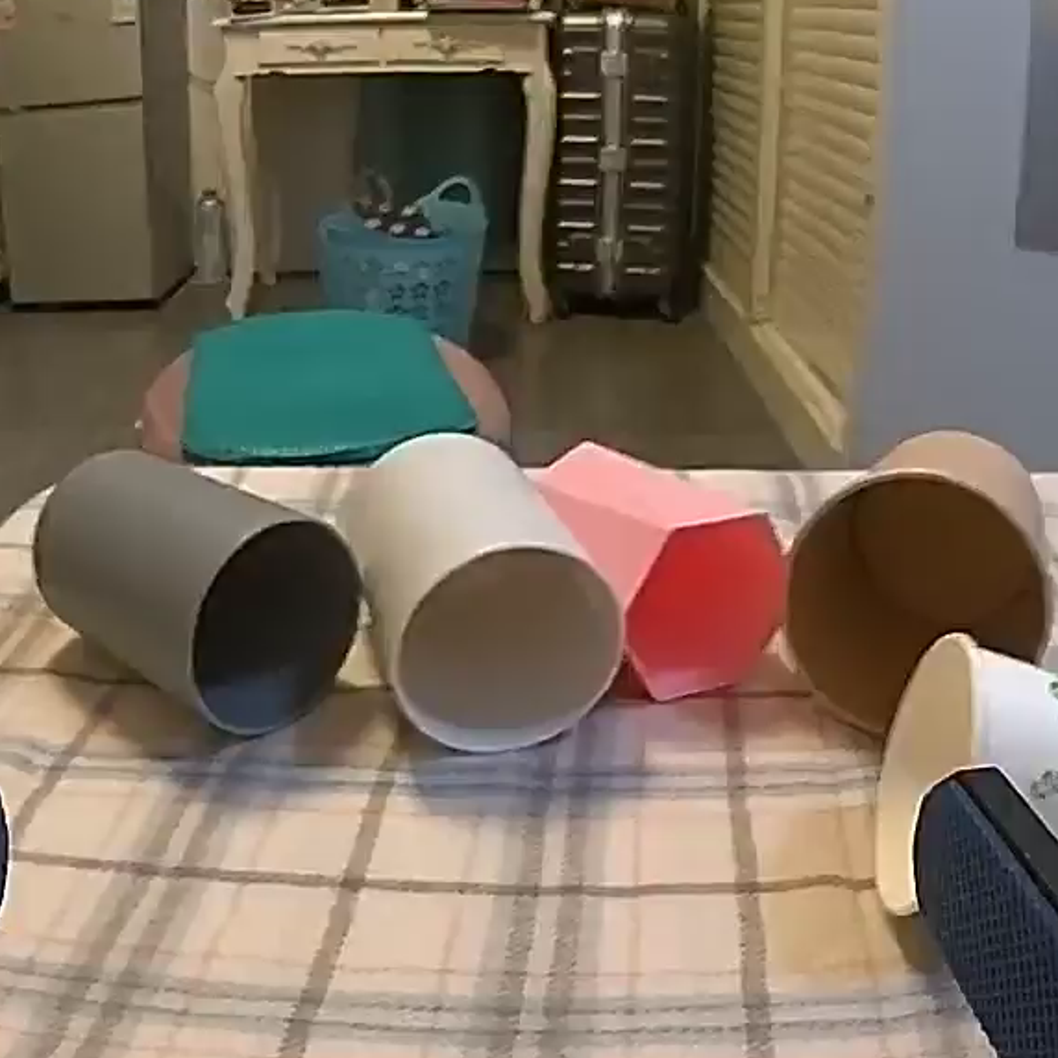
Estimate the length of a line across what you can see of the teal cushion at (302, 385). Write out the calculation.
Physical span ≈ 19.0 cm
Opposite edges: (186, 388), (456, 383)
Apparent span = √((456 − 186)² + (388 − 383)²) = 270 px
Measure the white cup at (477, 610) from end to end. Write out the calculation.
Physical span ≈ 10.9 cm
Opposite edges: (371, 466), (565, 728)
Apparent span = √((565 − 371)² + (728 − 466)²) = 326 px
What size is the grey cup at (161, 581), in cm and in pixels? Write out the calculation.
Physical span ≈ 11.3 cm
Opposite edges: (35, 532), (345, 654)
Apparent span = √((345 − 35)² + (654 − 532)²) = 333 px
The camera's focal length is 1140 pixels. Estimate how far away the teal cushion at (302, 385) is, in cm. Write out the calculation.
Depth = focal length × physical span / apparent span = 1140 × 19.0 / 270 = 80.2 cm
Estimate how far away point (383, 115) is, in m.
2.728
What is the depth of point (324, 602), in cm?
36.6
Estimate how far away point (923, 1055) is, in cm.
22.1
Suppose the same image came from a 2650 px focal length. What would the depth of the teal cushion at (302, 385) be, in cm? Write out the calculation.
Depth = focal length × physical span / apparent span = 2650 × 19.0 / 270 = 186.5 cm
